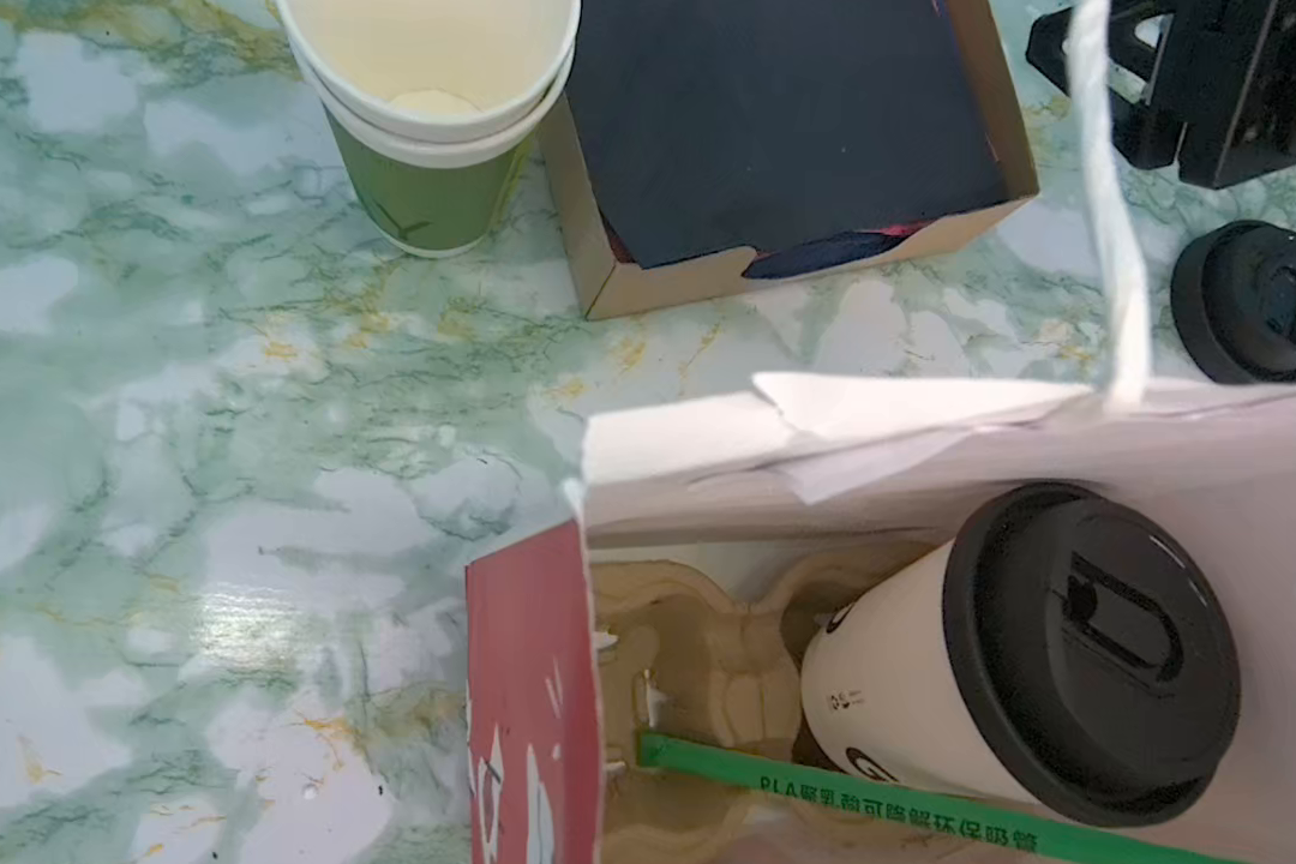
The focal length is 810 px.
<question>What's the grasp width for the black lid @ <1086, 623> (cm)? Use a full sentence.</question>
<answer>A gripper closing on the black lid @ <1086, 623> needs an opening of about 8cm.</answer>
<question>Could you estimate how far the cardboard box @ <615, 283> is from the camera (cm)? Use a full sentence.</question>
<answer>Measured from the camera, the cardboard box @ <615, 283> is 33cm away.</answer>
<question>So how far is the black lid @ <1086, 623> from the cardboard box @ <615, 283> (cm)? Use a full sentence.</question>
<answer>The direct distance between the black lid @ <1086, 623> and the cardboard box @ <615, 283> works out to 20cm.</answer>
